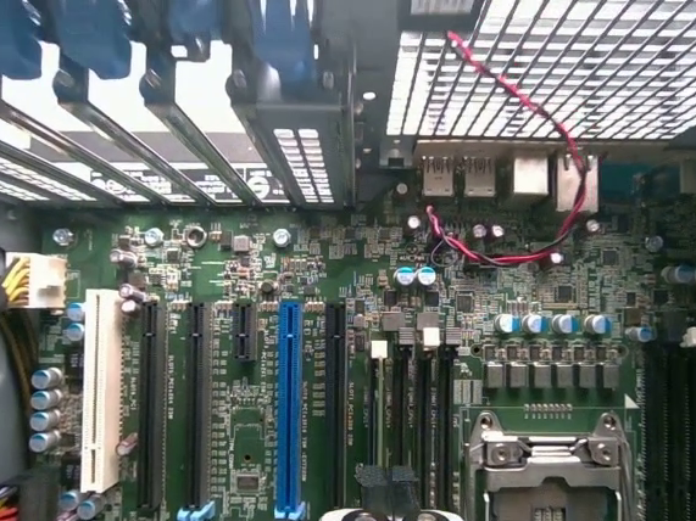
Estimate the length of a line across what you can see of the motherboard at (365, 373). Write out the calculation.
True span ≈ 26.9 cm
Edge pixels: (44, 386), (642, 362)
Span in pixels = √((642 - 44)² + (386 - 362)²) = 598 px
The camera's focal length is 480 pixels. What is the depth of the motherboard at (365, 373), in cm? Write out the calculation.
Depth = focal length × true span / span in pixels = 480 × 26.9 / 598 = 21.6 cm
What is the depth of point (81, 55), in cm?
10.4
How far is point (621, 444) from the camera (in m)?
0.213
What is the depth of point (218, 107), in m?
0.119
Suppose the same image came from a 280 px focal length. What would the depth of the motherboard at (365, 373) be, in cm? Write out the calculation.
Depth = focal length × true span / span in pixels = 280 × 26.9 / 598 = 12.6 cm
